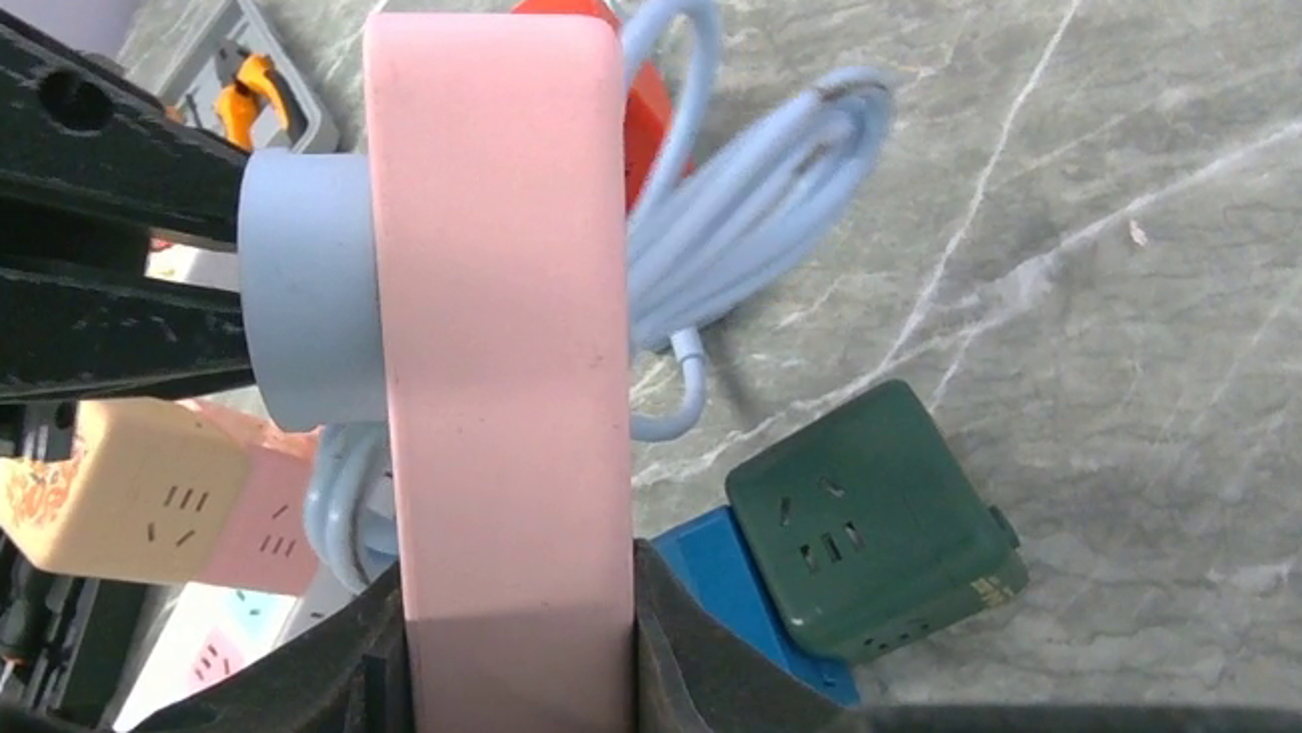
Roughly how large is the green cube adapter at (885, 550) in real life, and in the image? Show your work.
Actual span: about 6.5 cm
Opposite edges: (820, 419), (927, 634)
Apparent span = sqrt((927 - 820)^2 + (634 - 419)^2) = 240 px
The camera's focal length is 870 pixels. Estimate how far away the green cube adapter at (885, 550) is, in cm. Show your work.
Depth = focal length * actual span / apparent span = 870 * 6.5 / 240 = 23.6 cm
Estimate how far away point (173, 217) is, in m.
0.126
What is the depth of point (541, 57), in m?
0.089
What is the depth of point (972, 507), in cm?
21.0
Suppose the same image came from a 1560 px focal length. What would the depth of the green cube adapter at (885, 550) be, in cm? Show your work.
Depth = focal length * actual span / apparent span = 1560 * 6.5 / 240 = 42.2 cm
